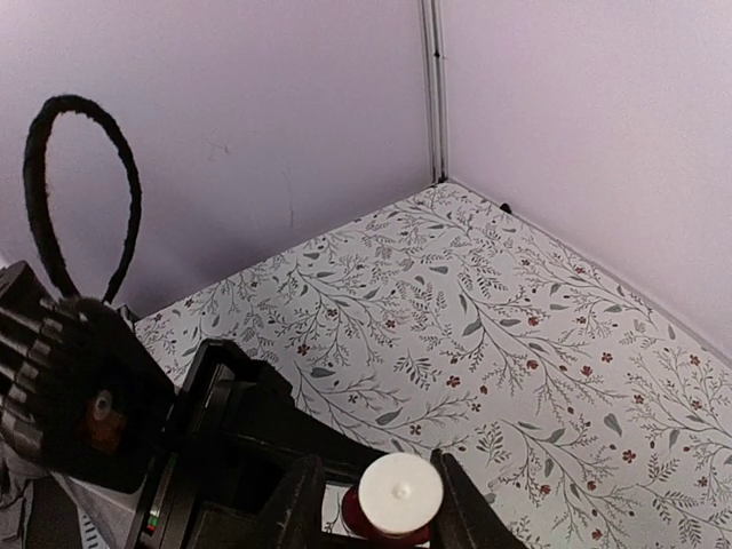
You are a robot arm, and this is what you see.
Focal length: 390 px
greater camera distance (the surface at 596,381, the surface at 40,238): The surface at 596,381
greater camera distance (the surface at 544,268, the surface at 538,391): The surface at 544,268
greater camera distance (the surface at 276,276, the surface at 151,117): The surface at 276,276
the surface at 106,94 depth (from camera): 46.0cm
